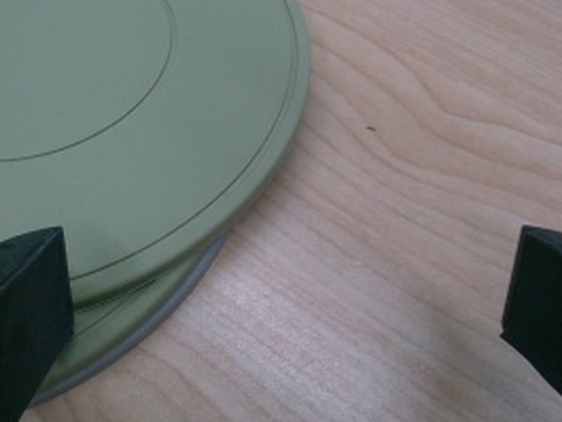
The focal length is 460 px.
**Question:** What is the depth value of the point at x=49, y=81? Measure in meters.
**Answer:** Approx. 0.11m

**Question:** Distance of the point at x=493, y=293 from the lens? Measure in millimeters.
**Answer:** Approx. 118mm

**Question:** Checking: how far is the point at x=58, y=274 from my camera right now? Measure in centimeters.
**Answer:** Approx. 8cm

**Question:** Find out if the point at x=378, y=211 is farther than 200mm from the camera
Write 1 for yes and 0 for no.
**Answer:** 0

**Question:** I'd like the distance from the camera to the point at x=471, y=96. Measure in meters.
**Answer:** Approx. 0.15m

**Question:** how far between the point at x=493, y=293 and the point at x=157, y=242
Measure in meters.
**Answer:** Approx. 0.08m

